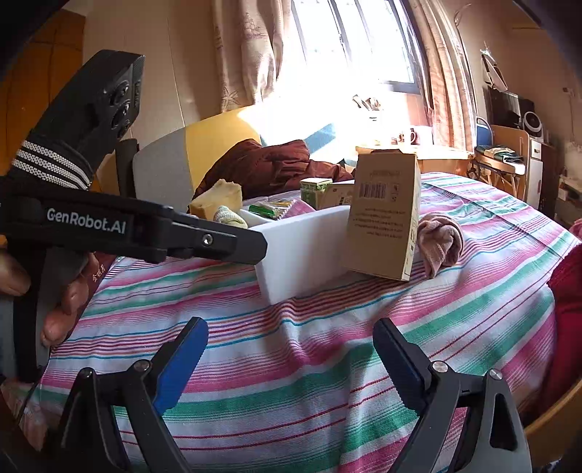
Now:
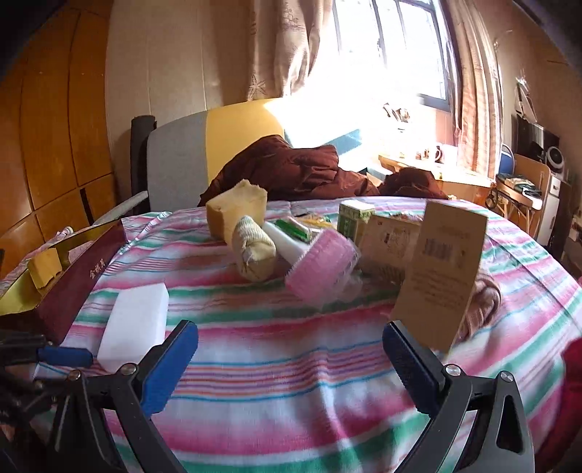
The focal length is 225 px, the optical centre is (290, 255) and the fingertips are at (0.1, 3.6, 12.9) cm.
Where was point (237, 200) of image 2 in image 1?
[215, 197]
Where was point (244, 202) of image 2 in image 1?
[222, 198]
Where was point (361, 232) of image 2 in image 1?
[320, 201]
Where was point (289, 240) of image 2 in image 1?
[260, 218]
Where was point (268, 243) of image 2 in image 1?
[239, 221]
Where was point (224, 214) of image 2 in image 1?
[205, 210]
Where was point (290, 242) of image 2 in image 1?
[260, 219]
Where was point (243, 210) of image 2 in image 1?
[221, 203]
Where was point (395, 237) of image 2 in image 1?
[349, 198]
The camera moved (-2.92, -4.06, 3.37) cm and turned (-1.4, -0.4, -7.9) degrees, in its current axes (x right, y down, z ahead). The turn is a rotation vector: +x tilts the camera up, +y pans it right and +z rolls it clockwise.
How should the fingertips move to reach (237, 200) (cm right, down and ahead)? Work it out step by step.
In image 1: (215, 197)
Lens distortion: too large to triangulate
Estimated depth ≈ 30.3 cm
Right of the camera ≈ -7.4 cm
Down from the camera ≈ -7.8 cm
From the fingertips = (right, down, depth) - fingertips = (-7.4, -7.8, 30.3) - (0.1, 3.6, 12.9) = (-7.5, -11.4, 17.4) cm
Between the fingers? no
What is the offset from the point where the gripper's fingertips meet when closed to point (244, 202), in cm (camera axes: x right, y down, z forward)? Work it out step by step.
In image 1: (222, 198)
Lens distortion: too large to triangulate
Estimated depth ≈ 30.0 cm
Right of the camera ≈ -6.2 cm
Down from the camera ≈ -7.3 cm
From the fingertips = (right, down, depth) - fingertips = (-6.2, -7.3, 30.0) - (0.1, 3.6, 12.9) = (-6.3, -10.9, 17.1) cm
Between the fingers? no
